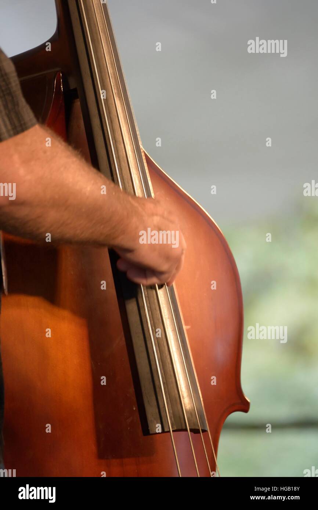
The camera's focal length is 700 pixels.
**Question:** Tell me the distance from the viewpoint to the bass string at column 166, row 286. [mm]
**Answer:** 929

